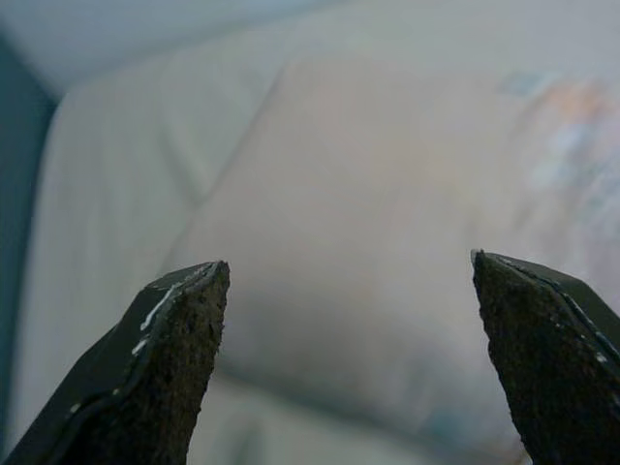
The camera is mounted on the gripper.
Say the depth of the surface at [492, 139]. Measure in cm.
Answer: 27cm.
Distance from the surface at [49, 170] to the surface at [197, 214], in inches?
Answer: 19in.
